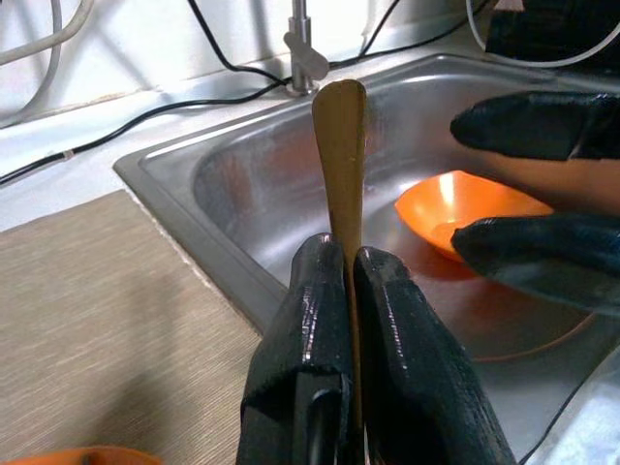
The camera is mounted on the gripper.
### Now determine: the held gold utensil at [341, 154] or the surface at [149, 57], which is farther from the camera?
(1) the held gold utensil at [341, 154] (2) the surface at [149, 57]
(2)

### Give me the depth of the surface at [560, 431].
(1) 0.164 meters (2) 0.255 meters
(1)

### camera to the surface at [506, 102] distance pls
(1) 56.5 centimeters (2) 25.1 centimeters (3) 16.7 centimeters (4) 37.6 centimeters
(3)

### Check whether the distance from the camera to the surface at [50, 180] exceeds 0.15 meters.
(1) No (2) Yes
(2)

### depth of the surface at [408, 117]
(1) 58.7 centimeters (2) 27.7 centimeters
(1)

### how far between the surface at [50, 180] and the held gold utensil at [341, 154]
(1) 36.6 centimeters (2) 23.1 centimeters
(1)

